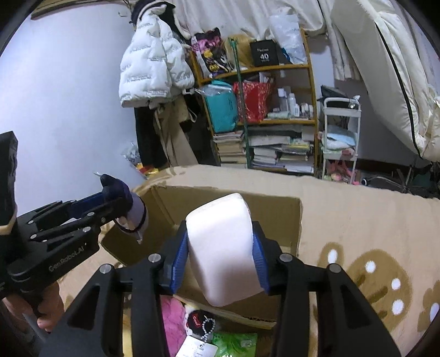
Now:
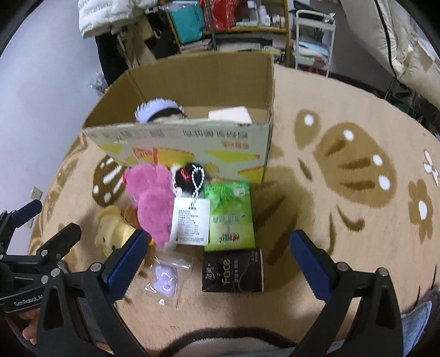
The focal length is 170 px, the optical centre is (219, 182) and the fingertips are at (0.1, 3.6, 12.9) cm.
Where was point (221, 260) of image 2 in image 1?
out of view
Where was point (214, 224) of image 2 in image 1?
out of view
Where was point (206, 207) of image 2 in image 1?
[212, 350]
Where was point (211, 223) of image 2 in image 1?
out of view
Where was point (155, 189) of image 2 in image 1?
[167, 326]
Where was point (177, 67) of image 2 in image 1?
[202, 197]
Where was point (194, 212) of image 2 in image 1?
[200, 351]
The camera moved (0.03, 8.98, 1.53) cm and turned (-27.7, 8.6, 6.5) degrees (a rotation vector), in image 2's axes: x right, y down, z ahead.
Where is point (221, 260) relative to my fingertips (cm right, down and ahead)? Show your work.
Same point in image 1: out of view, so can't triangulate
Depth ≈ 16.5 cm
Right of the camera ≈ 0.2 cm
Down from the camera ≈ 8.2 cm
From the fingertips = (right, down, depth) − fingertips = (0.2, 8.2, 16.5) − (0.1, 3.6, 12.9) = (0.1, 4.6, 3.6) cm
Between the fingers? no
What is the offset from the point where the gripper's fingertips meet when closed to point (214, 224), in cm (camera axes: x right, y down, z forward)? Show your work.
Same point in image 1: out of view, so can't triangulate
Depth ≈ 17.3 cm
Right of the camera = (x − centre x) × depth / focal length = (214 − 219) × 17.3 / 170 = -0.5 cm
Down from the camera = (y − centre y) × depth / focal length = (224 − 182) × 17.3 / 170 = 4.3 cm
From the fingertips = (right, down, depth) − fingertips = (-0.5, 4.3, 17.3) − (0.1, 3.6, 12.9) = (-0.6, 0.7, 4.4) cm
Between the fingers? no
